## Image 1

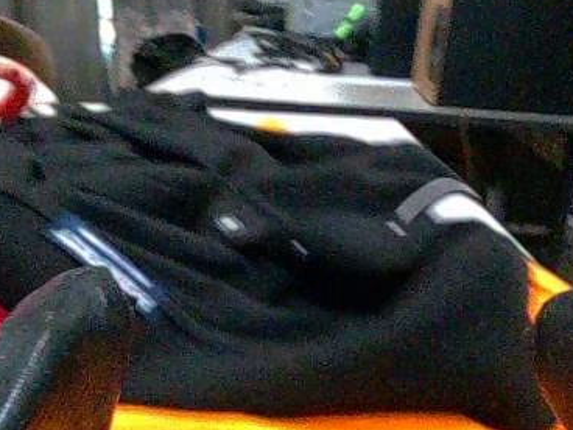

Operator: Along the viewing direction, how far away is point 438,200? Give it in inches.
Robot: 11.4
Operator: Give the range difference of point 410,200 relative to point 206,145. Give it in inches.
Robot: -2.6
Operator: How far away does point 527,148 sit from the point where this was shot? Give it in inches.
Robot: 39.7
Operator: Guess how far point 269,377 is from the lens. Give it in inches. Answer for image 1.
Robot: 7.8
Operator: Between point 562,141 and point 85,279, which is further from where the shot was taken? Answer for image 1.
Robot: point 562,141
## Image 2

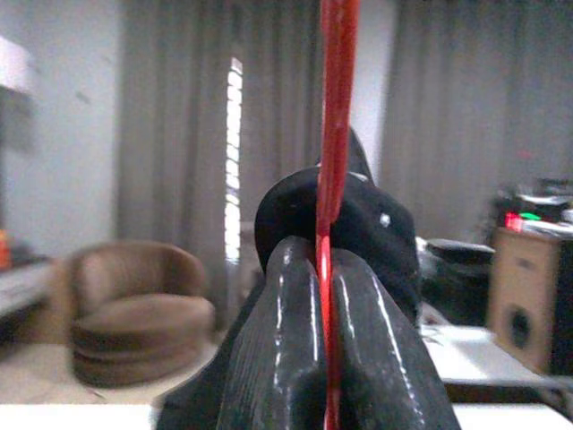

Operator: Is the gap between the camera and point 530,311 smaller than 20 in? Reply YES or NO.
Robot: NO
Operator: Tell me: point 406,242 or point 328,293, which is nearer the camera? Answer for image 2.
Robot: point 328,293
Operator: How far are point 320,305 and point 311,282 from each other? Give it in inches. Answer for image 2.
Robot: 0.2
